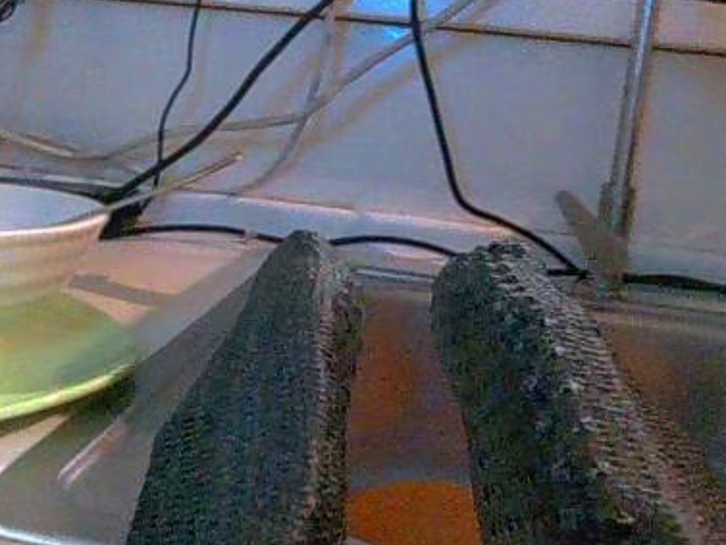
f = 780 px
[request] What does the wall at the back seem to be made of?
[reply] Pale tiles
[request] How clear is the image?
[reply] It is grainy and rather soft, with fine details hard to make out.
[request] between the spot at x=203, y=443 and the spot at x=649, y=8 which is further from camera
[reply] the spot at x=649, y=8
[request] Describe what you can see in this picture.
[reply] Two dark, textured gripper fingers reach forward over a shiny surface that has an orange patch between them. On the left are a pale rounded container and something green with a curved edge. Behind them, several black and pale cables hang and run along a light-coloured wall.
